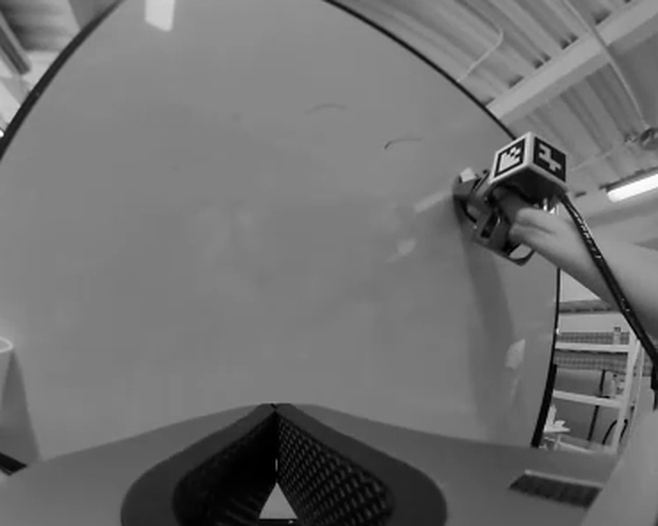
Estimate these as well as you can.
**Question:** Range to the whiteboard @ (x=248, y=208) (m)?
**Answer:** 0.301 m

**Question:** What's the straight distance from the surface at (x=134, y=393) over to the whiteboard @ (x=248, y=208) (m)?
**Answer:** 0.245 m

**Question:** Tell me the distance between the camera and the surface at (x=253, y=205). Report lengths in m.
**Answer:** 0.305 m

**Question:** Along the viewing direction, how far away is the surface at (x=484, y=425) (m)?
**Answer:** 0.469 m

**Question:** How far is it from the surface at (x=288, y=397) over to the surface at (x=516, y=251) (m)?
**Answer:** 0.367 m

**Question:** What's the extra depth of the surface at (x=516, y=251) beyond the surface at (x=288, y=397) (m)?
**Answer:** 0.061 m

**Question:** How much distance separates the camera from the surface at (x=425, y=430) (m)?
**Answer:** 0.391 m

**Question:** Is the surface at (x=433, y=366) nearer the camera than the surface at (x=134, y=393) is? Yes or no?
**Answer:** No

